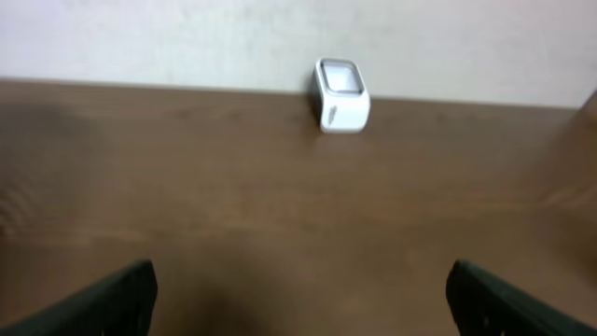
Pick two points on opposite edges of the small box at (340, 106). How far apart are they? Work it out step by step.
True size ≈ 13.3 cm
Edge pixels: (340, 60), (340, 132)
Size in the image = 132 − 60 = 72 px
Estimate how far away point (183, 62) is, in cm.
54.1
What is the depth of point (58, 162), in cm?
38.0
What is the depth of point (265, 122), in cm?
52.5
